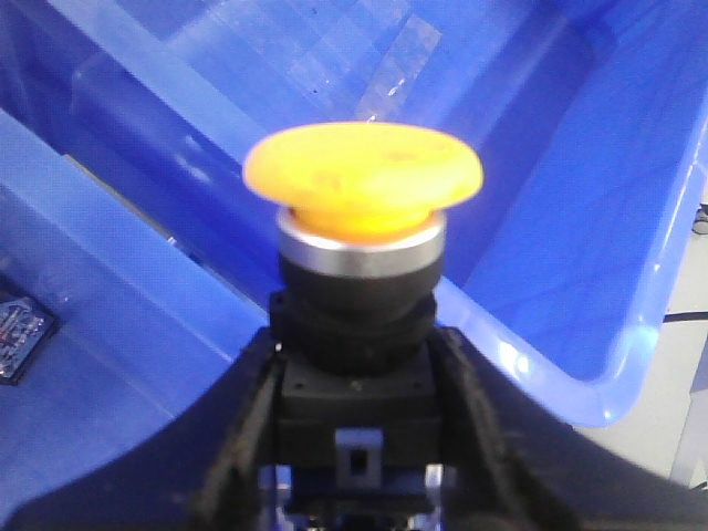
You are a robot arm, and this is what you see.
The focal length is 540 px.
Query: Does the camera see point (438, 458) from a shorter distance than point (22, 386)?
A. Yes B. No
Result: A. Yes
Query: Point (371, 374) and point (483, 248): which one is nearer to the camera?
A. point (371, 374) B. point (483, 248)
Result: A. point (371, 374)
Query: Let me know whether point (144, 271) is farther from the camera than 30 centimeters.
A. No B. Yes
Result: A. No
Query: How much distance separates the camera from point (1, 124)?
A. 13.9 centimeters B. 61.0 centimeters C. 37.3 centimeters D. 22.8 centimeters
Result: A. 13.9 centimeters
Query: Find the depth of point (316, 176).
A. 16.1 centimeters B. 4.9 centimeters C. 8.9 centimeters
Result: C. 8.9 centimeters
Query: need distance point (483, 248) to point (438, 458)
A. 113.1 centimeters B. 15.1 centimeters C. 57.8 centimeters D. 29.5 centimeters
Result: D. 29.5 centimeters
